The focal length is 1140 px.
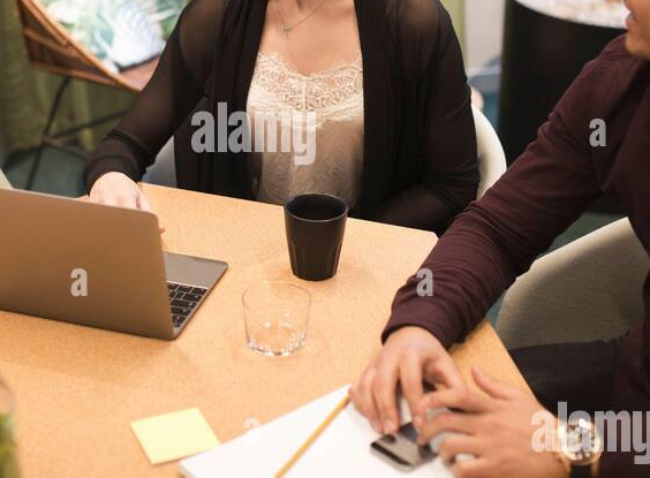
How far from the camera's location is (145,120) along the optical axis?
2.03 meters

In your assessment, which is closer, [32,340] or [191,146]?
[32,340]

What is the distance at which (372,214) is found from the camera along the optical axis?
210cm

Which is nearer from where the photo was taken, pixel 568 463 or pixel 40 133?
pixel 568 463

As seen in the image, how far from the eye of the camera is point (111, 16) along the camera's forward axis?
3291 mm

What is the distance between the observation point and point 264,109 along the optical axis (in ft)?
6.86

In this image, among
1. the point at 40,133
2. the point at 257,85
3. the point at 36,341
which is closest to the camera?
the point at 36,341

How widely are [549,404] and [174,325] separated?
57cm

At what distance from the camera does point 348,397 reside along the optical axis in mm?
1318

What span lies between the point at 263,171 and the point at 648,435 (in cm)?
110

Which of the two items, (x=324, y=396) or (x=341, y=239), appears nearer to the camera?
(x=324, y=396)

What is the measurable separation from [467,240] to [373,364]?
1.07 feet

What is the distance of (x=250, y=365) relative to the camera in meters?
1.39

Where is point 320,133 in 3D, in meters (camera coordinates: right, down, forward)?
(-0.01, -0.19, 2.09)

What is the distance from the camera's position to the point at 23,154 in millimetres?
3775

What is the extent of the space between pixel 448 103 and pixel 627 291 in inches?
18.3

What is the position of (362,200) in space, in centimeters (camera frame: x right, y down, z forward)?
(7, -7, 211)

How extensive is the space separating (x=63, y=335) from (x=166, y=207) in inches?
15.3

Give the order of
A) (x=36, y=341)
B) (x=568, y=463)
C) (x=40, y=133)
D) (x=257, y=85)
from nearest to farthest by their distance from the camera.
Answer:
1. (x=568, y=463)
2. (x=36, y=341)
3. (x=257, y=85)
4. (x=40, y=133)

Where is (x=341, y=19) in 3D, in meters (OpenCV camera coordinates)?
(0.03, -0.41, 2.10)

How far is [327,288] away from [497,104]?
8.29 feet

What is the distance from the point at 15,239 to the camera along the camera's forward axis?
1.38 meters

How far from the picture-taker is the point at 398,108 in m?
2.05
